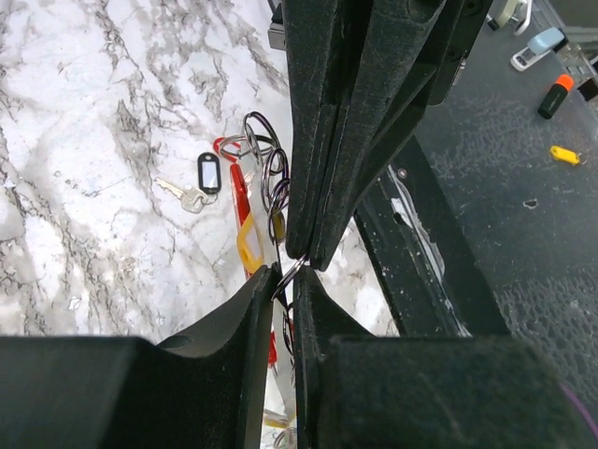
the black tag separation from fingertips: 25 centimetres
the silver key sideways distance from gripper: left 11 centimetres
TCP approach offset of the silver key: 17 centimetres
